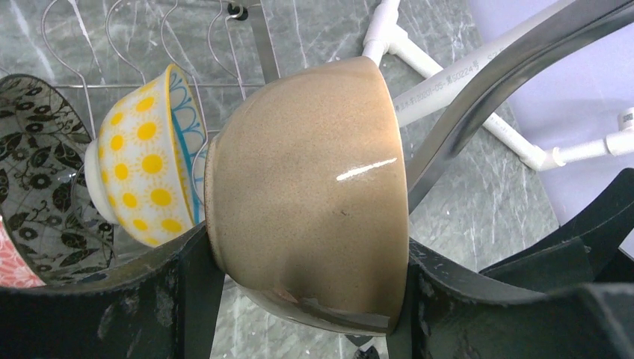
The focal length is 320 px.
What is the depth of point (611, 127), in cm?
50.9
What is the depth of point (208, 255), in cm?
11.1
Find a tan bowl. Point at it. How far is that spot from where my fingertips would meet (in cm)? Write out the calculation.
Where the fingertips would meet: at (302, 219), depth ~ 14.9 cm
Tan bowl: at (306, 187), depth ~ 9.4 cm
Ahead = object depth - fingertip depth = 9.4 - 14.9 = -5.5 cm
Right of the fingertips ~ 0.3 cm
Down from the fingertips ~ -1.6 cm
Straight-line distance = sqrt(ahead**2 + right**2 + down**2) = sqrt((-5.5)**2 + 0.3**2 + (-1.6)**2) = 5.7 cm
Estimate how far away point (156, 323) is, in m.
0.076
